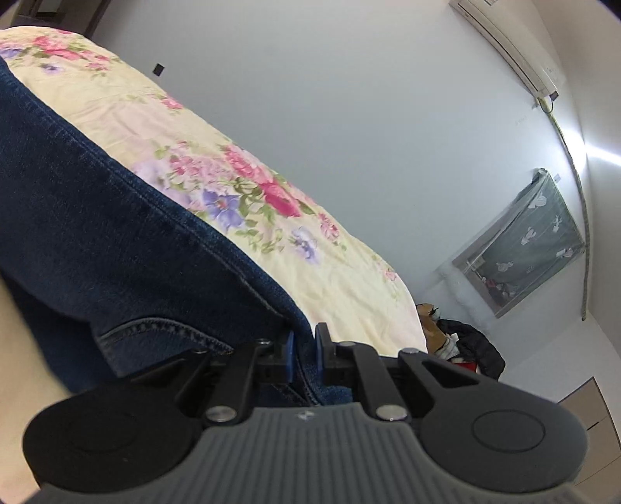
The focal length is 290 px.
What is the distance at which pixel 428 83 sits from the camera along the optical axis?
1412 mm

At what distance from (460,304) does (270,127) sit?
193.5 cm

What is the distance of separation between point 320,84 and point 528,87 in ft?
4.685

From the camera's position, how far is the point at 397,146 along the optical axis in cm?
162.8

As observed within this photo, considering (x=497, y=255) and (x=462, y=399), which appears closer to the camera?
(x=462, y=399)

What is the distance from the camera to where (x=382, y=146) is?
5.394 feet

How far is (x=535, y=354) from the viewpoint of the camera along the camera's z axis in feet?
7.033

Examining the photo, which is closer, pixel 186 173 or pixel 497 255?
pixel 186 173

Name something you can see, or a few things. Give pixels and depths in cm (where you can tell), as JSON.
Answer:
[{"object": "wall air conditioner", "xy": [512, 43]}, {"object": "covered window", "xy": [532, 237]}, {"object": "sheet", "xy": [272, 217], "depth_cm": 60.3}]

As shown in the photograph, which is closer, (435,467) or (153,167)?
(435,467)

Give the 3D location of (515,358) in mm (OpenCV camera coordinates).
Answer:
(2084, 975, 2251)

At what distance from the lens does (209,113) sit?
1.700 m

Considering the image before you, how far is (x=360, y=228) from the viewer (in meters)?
1.928

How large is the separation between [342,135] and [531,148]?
52.66 inches

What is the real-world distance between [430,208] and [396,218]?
239 mm

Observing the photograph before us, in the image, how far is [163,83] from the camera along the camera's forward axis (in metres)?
1.636

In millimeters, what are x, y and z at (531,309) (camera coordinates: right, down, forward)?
(1963, 427, 1972)

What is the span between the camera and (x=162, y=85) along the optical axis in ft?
5.392
